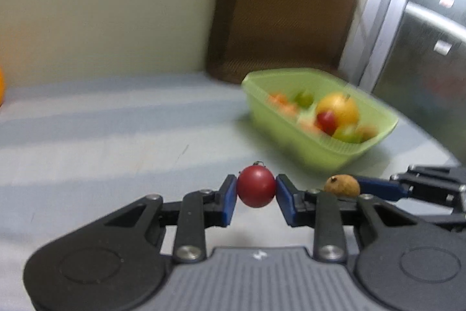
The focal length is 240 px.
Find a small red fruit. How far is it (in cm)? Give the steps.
Pixel: (256, 190)
Edge pixels: (245, 167), (266, 205)
Size in the image = √((266 − 245)² + (205 − 167)²) = 43 px
Real size ≈ 2.7 cm
Depth = focal length × real size ÷ size in the image = 240 × 2.7 ÷ 43 = 15.1 cm
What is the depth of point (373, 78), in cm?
60.7
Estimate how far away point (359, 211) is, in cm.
9.0
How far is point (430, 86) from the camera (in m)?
0.484
